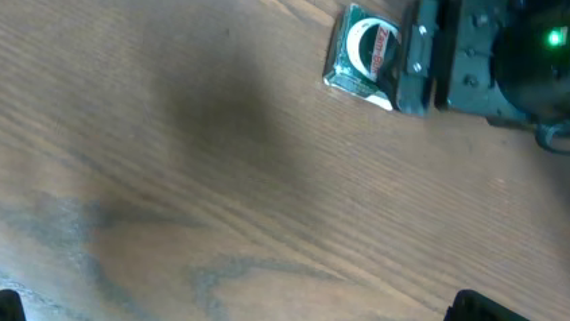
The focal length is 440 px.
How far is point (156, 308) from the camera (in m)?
0.265
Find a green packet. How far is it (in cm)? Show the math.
Location: (365, 39)
Opposite edges: (357, 95), (373, 16)
Apparent span = √((373 - 357)² + (95 - 16)²) = 81 px
Physical span ≈ 5.9 cm
Distance = focal length × physical span / apparent span = 440 × 5.9 / 81 = 32.0 cm
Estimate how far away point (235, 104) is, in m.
0.312
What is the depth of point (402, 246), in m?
0.324
